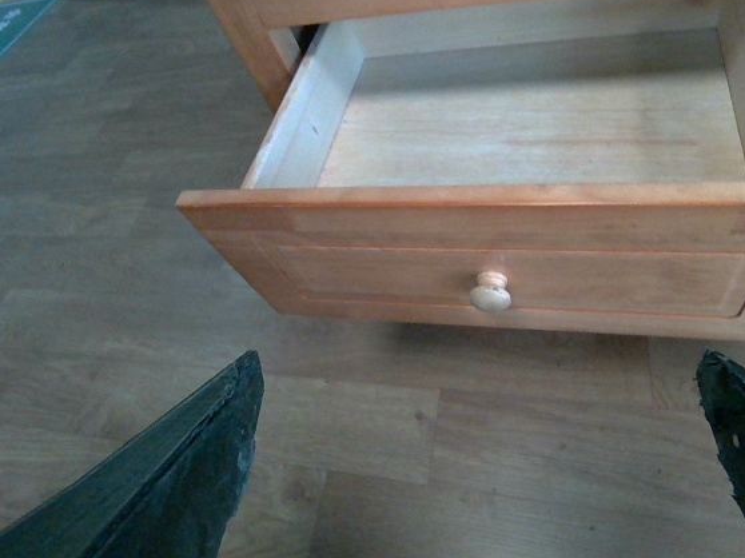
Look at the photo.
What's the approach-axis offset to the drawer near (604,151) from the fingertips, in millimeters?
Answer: Around 324 mm forward.
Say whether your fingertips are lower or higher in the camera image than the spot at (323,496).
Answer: The fingertips are higher in the camera image.
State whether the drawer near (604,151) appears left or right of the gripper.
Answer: Going by the photo, right.
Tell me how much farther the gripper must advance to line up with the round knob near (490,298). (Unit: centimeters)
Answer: It's 18.6 cm.
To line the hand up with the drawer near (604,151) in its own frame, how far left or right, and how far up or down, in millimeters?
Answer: The in-plane displacement from the gripper axis to the drawer near (604,151) amounts to 130 mm to the right and 75 mm down.
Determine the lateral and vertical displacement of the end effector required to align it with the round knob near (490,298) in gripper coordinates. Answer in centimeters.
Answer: Move 2.9 cm to the right and 11.8 cm down.
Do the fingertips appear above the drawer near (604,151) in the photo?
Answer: No.
